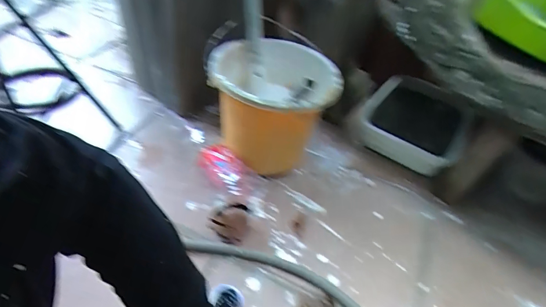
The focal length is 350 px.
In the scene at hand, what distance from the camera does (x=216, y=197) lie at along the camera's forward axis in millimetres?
830

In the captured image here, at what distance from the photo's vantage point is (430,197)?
91.9 centimetres

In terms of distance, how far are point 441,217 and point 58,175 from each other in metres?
0.862

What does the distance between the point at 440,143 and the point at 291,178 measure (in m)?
0.623

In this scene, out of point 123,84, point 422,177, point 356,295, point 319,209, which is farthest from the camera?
point 123,84

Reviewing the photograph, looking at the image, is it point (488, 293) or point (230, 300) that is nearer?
point (230, 300)

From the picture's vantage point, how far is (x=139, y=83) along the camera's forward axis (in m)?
1.213

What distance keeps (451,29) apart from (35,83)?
116.3cm

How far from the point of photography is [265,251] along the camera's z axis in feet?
2.409

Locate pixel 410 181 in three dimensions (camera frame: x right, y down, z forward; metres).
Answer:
(0.373, 0.075, 0.947)

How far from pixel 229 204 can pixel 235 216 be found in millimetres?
50

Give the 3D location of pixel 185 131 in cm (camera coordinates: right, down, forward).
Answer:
(-23.7, -5.9, 95.0)

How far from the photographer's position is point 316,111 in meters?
0.738

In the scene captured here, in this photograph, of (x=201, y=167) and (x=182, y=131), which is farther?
(x=182, y=131)

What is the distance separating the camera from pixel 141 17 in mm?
935

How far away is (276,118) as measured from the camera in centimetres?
82.1

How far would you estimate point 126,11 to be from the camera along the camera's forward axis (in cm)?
102.8

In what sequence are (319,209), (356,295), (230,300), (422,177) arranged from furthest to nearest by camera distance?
(422,177) → (319,209) → (356,295) → (230,300)

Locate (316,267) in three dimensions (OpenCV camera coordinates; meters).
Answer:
(0.090, 0.239, 0.729)

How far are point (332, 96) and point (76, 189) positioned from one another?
59.2 centimetres

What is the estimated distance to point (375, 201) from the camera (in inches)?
34.57

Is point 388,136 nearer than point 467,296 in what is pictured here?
No

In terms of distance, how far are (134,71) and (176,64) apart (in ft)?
0.999
